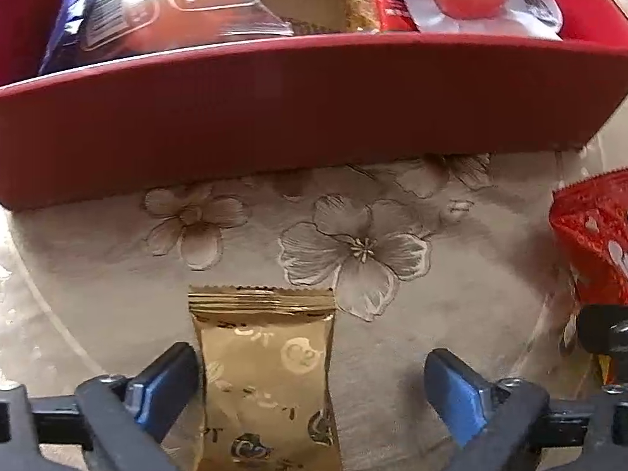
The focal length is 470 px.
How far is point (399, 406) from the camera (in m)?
0.154
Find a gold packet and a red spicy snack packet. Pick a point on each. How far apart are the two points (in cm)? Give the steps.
Gold packet: pixel (268, 430), depth ≈ 13.0 cm
Red spicy snack packet: pixel (613, 222), depth ≈ 15.8 cm
Difference in the image plane ≈ 14.6 cm
Depth difference = 15.8 − 13.0 = 2.8 cm
Straight-line distance = √(difference in the image plane² + depth difference²) = √(14.6² + 2.8²) = 14.9 cm
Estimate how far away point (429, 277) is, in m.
0.173
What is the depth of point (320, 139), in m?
0.169
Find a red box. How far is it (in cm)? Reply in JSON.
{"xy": [222, 110], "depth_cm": 14.6}
